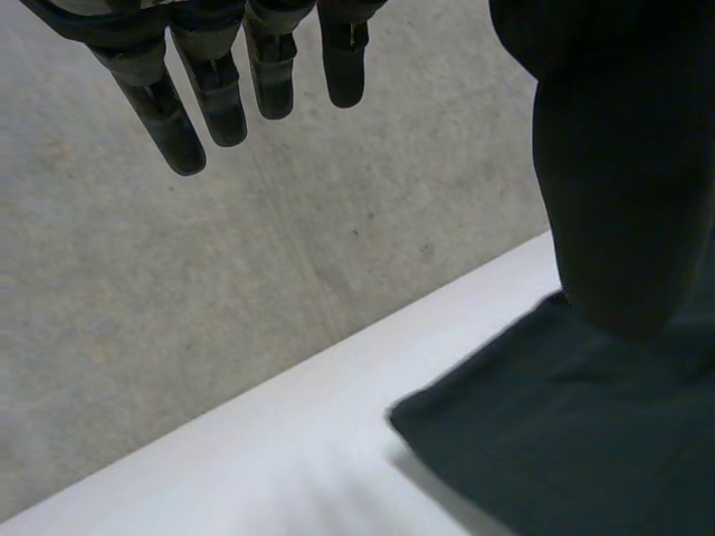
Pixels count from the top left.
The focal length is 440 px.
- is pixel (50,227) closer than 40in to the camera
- yes
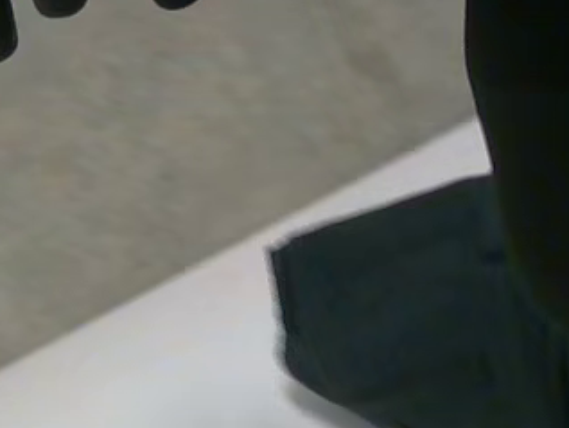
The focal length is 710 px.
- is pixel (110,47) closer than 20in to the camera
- no
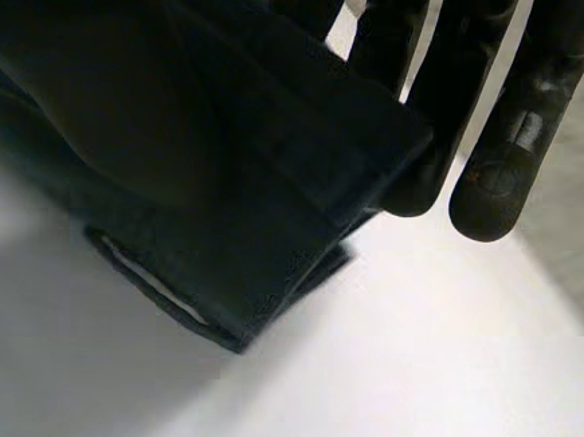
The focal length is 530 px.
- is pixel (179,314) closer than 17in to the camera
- yes
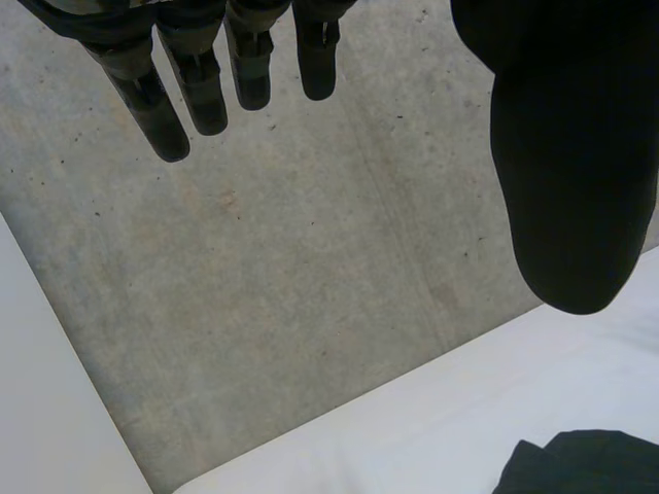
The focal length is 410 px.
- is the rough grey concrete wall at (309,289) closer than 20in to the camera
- no
